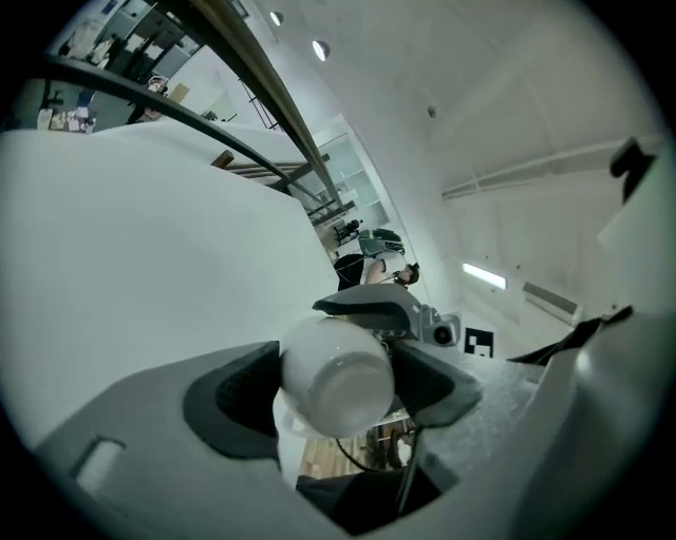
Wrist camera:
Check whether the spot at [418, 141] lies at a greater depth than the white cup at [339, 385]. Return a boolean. true
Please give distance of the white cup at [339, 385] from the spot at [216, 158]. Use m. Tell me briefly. The distance is about 3.08 meters.
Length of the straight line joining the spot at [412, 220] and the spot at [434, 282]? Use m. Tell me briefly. I get 1.98 meters.
